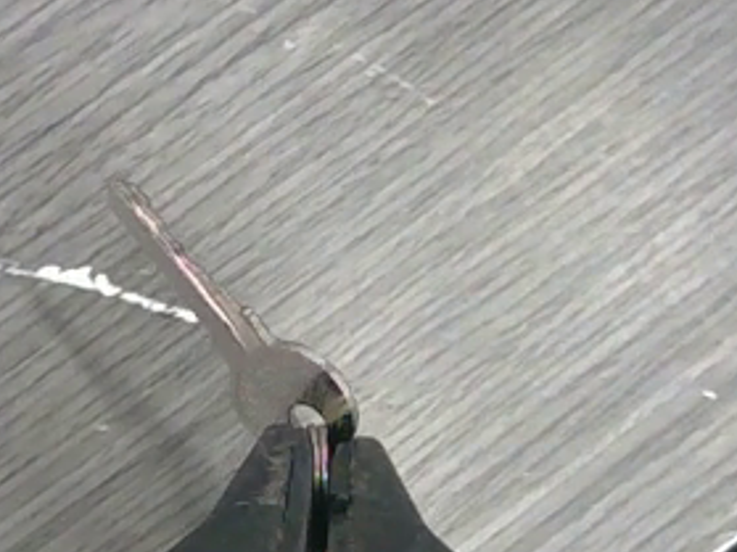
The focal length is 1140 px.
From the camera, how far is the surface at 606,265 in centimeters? about 20.3 cm
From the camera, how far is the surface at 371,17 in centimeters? about 19.7 cm
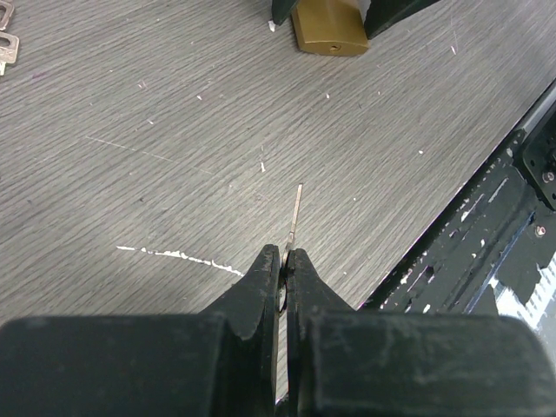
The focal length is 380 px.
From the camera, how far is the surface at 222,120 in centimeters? about 23.7 cm
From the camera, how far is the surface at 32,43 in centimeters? about 20.1 cm
